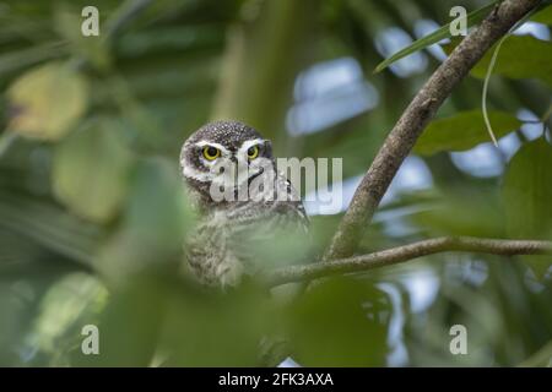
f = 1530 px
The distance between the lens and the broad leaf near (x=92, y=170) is 1.41 meters.
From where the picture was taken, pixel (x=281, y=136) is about 2.02 meters away.
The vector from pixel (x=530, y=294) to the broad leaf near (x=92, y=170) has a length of 0.88 meters.
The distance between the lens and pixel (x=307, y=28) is 2.11 meters.
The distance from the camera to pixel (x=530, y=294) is 2.10 meters.
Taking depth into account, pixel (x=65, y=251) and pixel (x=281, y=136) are 0.33 meters apart.
